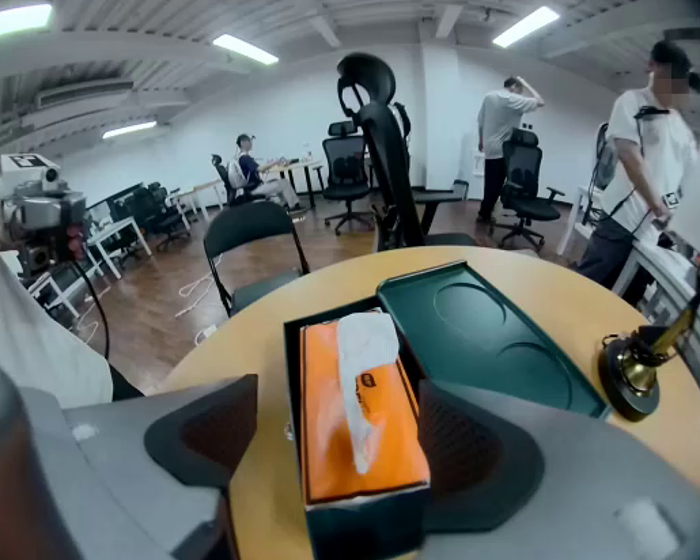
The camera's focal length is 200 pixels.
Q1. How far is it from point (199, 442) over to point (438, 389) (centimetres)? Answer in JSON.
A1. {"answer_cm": 7.8}

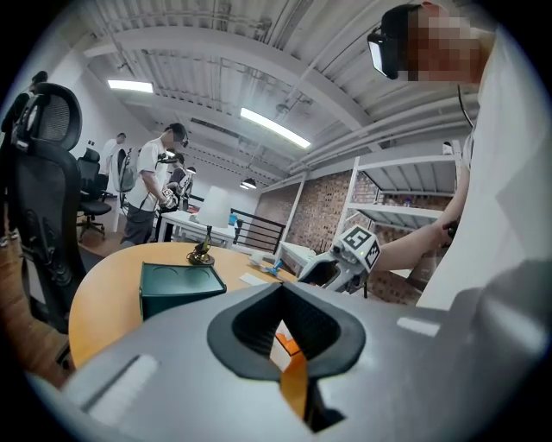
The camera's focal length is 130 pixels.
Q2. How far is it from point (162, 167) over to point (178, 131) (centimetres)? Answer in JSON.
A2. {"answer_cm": 38.1}

